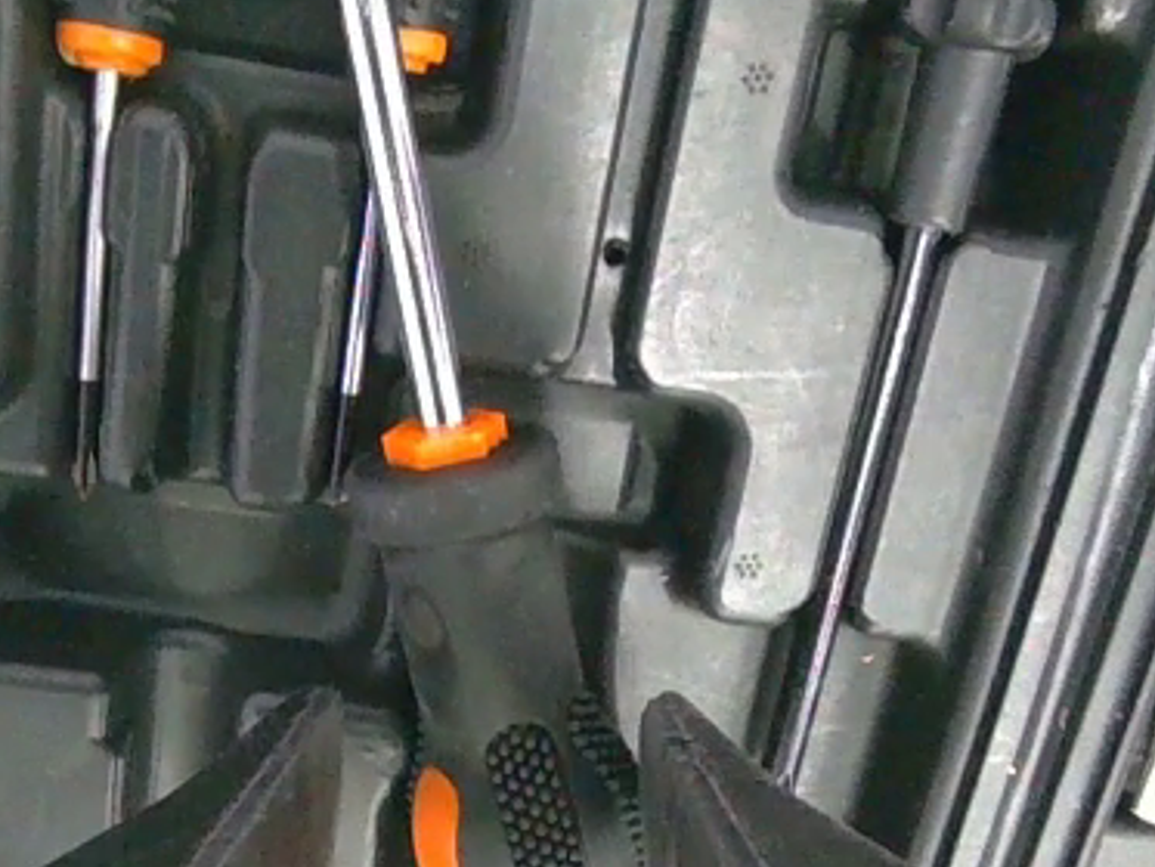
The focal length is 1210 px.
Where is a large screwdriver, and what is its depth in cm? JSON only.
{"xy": [524, 806], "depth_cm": 14.7}
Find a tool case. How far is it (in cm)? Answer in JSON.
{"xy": [664, 109], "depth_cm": 13.2}
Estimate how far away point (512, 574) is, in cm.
14.0
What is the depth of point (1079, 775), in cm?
15.6
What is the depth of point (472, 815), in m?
0.15
